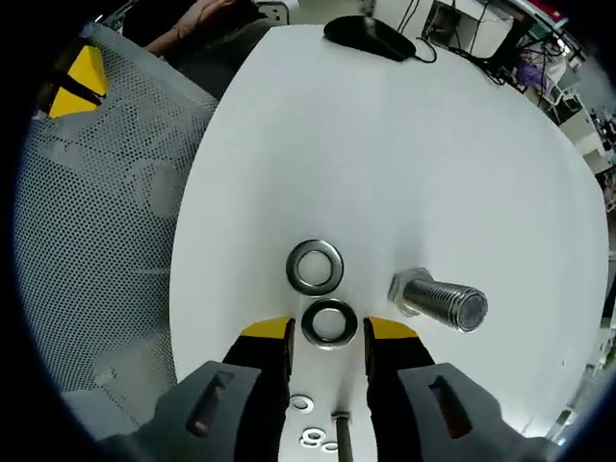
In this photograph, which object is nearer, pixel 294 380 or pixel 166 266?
pixel 294 380

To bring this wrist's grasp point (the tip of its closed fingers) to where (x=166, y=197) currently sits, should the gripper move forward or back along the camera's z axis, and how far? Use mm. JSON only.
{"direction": "forward", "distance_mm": 22}

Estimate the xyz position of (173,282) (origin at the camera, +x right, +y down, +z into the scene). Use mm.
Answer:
(-119, 42, 131)

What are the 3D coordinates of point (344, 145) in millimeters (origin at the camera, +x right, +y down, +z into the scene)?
(18, -63, 140)

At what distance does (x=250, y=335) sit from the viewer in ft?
0.271

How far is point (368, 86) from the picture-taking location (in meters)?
0.150

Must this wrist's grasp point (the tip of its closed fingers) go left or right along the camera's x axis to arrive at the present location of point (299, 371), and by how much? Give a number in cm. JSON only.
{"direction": "left", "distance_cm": 2.5}

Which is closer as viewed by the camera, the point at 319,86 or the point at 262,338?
the point at 262,338

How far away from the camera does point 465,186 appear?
0.132 m

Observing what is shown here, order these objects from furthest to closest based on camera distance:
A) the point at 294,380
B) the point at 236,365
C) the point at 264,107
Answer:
the point at 264,107, the point at 294,380, the point at 236,365

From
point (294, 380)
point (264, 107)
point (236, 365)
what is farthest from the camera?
point (264, 107)

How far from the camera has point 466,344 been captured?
0.114 metres

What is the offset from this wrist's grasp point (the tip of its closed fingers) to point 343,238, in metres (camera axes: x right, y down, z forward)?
(0.004, -0.051, 0.003)

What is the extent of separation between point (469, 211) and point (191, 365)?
0.866 feet

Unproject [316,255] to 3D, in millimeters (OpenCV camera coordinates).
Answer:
(-2, 16, 130)

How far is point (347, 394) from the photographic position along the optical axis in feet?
0.374

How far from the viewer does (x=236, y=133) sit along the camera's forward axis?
147 mm

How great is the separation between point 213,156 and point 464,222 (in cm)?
20.8

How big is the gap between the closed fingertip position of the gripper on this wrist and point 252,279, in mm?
61

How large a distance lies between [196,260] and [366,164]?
14.4 cm

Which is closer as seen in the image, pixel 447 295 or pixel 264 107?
pixel 447 295

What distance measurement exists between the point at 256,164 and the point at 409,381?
0.157m

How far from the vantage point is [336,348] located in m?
0.120

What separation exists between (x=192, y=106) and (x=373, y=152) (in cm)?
17.2

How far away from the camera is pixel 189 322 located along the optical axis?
0.126 metres

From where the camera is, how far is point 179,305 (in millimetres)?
128

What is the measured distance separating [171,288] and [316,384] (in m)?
0.135
